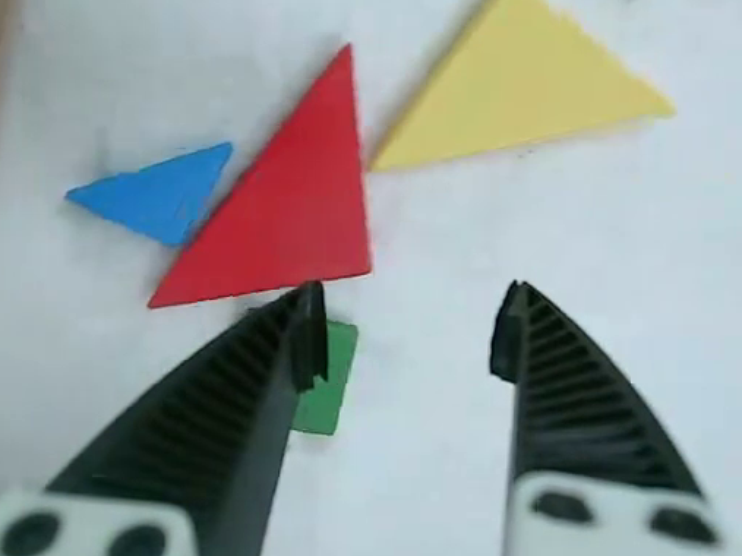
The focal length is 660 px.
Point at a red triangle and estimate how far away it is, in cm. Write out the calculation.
Pixel: (289, 227)
Opposite edges: (244, 172), (369, 270)
Size in pixels = √((369 − 244)² + (270 − 172)²) = 159 px
Actual size ≈ 4.7 cm
Depth = focal length × actual size ÷ size in pixels = 660 × 4.7 ÷ 159 = 19.5 cm
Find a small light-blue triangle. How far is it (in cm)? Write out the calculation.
Pixel: (160, 201)
Opposite edges: (148, 167), (171, 245)
Size in pixels = √((171 − 148)² + (245 − 167)²) = 81 px
Actual size ≈ 2.3 cm
Depth = focal length × actual size ÷ size in pixels = 660 × 2.3 ÷ 81 = 18.7 cm
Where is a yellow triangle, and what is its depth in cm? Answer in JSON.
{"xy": [523, 79], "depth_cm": 19.3}
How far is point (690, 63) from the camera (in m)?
0.206
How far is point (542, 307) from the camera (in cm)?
11.9
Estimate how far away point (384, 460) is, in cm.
22.4
